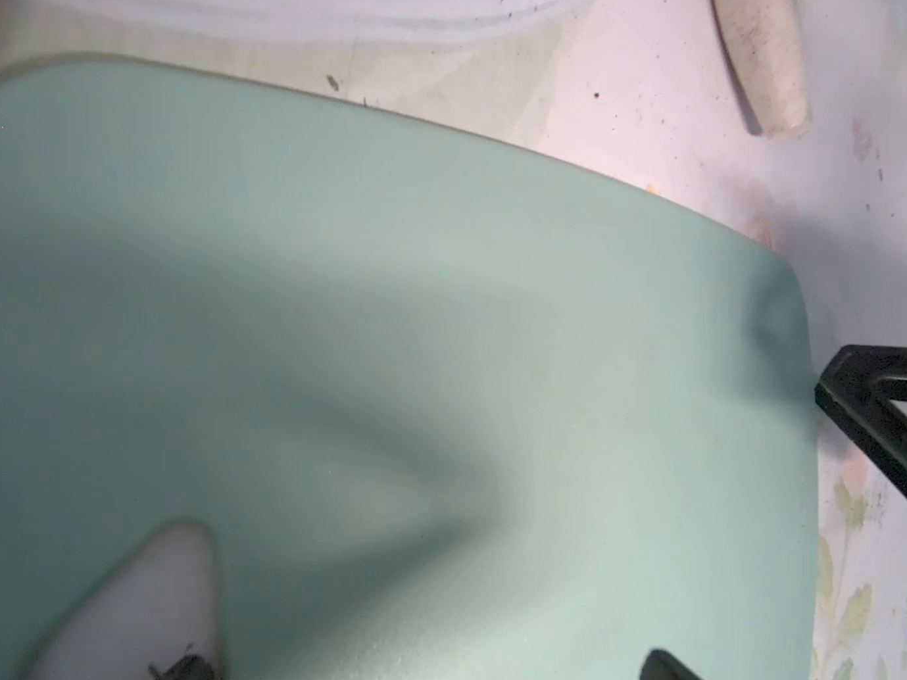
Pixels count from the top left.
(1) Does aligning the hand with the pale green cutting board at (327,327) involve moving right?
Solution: no
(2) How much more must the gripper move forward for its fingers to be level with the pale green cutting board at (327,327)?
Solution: approximately 4.2 cm
